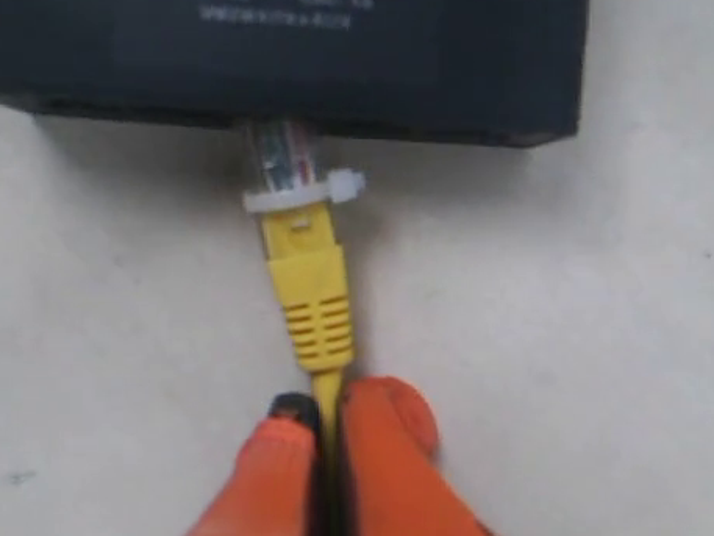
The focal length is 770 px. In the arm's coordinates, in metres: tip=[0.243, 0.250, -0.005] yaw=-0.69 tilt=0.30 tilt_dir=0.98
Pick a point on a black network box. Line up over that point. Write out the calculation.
Black network box: at (394, 19)
Going straight down, the gripper lands at: (331, 448)
Error right in the picture ~ 0.006 m
Error up in the picture ~ 0.065 m
Picture right, in the arm's axes = (cos(yaw), sin(yaw)) = (cos(-0.69), sin(-0.69)) = (0.771, -0.637)
Picture up, in the arm's axes = (-sin(yaw), cos(yaw)) = (0.637, 0.771)
Move = error right * picture right + error up * picture up = 0.006 * (0.771, -0.637) + 0.065 * (0.637, 0.771) = (0.046, 0.046) m
Goal = tip + move = (0.243, 0.250) + (0.046, 0.046) = (0.289, 0.296) m
Distance to move = sqrt(0.046**2 + 0.046**2) = 0.065 m
Lined up before moving (within 0.02 m)? 0.065 >= 0.02, so no
